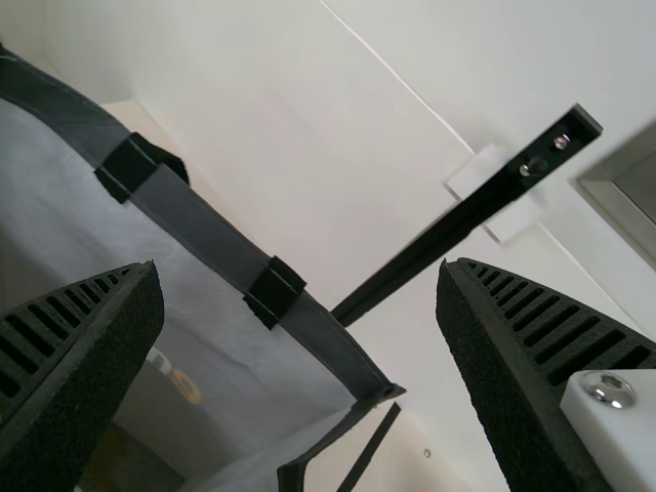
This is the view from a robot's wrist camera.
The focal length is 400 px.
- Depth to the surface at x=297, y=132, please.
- Looks like 607 millimetres.
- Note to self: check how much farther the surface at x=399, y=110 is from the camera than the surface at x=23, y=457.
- by 445 millimetres
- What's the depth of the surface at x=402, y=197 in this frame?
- About 551 millimetres.
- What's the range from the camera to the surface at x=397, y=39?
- Approximately 593 millimetres.
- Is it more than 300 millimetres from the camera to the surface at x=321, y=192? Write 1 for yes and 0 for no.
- 1
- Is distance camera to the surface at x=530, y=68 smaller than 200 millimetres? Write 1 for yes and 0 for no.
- 0
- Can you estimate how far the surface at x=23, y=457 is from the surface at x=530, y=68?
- It's about 622 millimetres.
